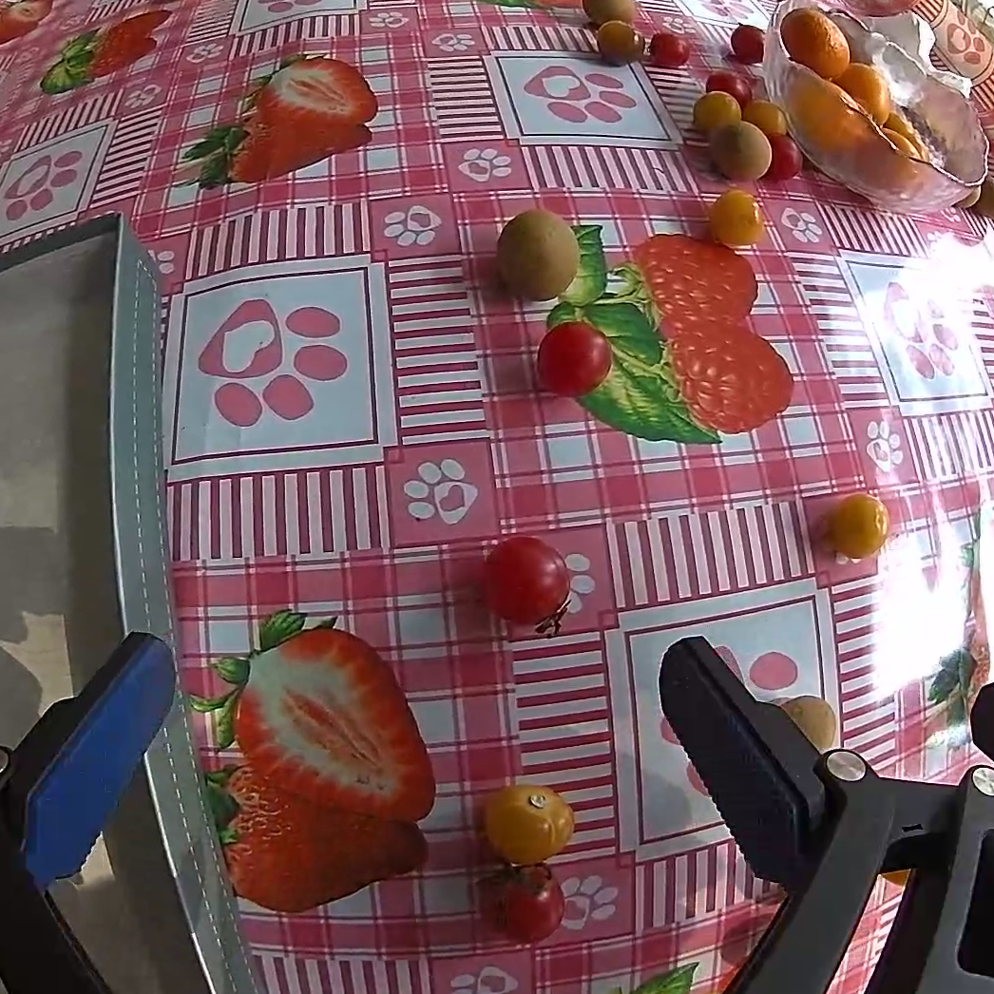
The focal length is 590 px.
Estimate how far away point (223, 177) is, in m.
0.20
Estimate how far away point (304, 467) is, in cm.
16.6
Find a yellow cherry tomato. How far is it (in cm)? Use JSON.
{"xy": [526, 821], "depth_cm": 11.9}
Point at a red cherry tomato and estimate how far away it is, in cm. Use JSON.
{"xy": [574, 358], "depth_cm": 15.4}
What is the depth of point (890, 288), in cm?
17.4
